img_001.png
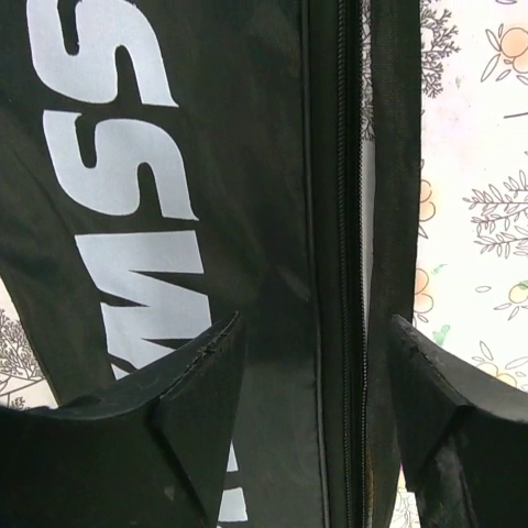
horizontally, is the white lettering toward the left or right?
Left

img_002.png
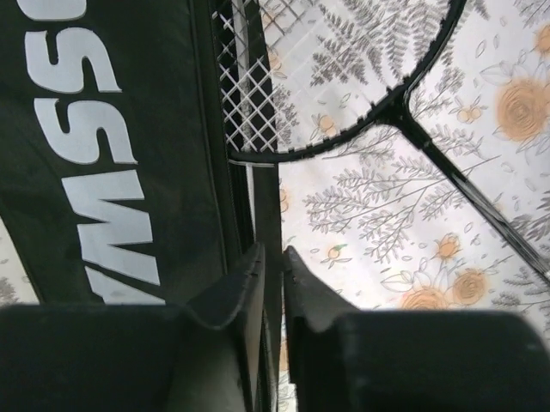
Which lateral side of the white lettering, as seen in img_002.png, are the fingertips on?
Right

